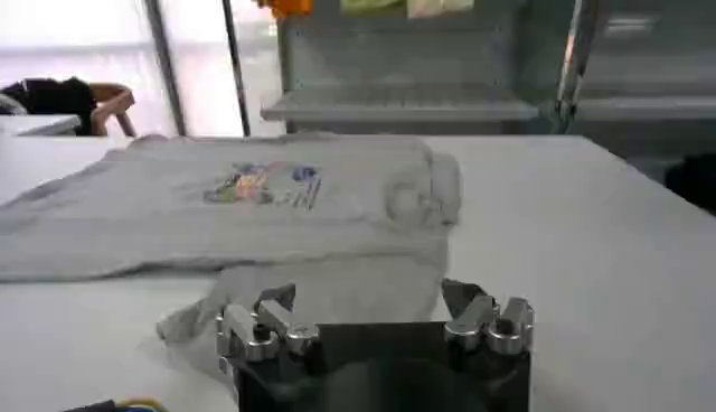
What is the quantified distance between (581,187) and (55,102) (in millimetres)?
2121

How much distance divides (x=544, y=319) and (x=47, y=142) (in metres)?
0.936

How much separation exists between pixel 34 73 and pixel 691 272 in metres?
2.761

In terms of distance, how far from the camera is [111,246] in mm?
379

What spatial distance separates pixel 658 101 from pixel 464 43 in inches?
26.74

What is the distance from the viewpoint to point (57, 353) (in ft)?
0.842

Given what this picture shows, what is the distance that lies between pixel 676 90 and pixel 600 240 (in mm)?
1411

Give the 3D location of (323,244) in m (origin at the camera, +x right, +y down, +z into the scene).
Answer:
(-0.039, 0.031, 0.372)

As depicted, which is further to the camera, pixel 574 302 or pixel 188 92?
pixel 188 92

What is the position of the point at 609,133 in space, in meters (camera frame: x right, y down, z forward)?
(0.992, -0.319, 1.477)

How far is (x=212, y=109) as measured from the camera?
1.911 metres

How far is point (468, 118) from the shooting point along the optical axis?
118.7cm

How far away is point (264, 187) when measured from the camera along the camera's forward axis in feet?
1.659

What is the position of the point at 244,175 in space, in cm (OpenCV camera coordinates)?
(-17.6, -5.7, 55.1)

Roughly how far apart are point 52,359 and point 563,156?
65.5 cm

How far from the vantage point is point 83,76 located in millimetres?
1952

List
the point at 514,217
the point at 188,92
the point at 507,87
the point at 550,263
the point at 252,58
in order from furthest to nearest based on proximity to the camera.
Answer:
the point at 188,92, the point at 252,58, the point at 507,87, the point at 514,217, the point at 550,263

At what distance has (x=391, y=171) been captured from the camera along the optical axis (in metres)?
0.543

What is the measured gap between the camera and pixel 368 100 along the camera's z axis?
131.8 cm

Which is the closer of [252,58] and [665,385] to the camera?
[665,385]

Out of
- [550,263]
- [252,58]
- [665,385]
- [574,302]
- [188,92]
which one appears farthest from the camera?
[188,92]

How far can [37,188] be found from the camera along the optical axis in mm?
520

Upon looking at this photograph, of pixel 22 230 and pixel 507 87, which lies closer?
pixel 22 230
